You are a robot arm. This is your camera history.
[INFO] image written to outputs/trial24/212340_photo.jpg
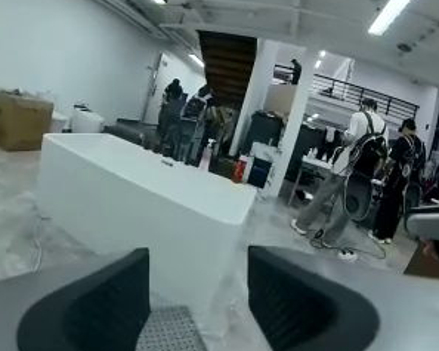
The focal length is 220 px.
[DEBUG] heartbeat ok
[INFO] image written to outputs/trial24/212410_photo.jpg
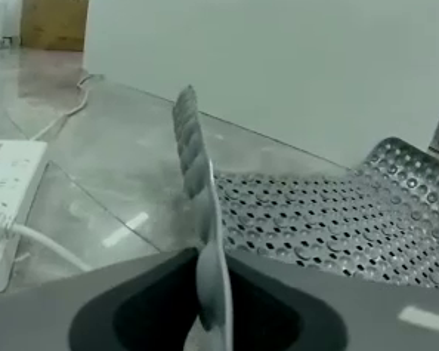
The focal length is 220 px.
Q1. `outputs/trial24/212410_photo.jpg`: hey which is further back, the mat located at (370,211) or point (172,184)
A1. mat located at (370,211)

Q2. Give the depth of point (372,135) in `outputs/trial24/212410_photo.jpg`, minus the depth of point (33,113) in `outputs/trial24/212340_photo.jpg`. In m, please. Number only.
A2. -1.58

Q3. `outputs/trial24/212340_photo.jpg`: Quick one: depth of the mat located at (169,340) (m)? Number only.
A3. 0.92

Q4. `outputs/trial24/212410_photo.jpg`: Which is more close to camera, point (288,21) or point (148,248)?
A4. point (148,248)

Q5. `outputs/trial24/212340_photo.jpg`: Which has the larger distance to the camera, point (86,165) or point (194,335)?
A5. point (86,165)

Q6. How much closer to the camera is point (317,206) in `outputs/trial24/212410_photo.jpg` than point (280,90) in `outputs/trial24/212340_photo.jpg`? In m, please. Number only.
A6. 4.79

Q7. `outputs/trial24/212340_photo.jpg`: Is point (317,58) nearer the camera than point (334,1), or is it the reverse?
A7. point (334,1)

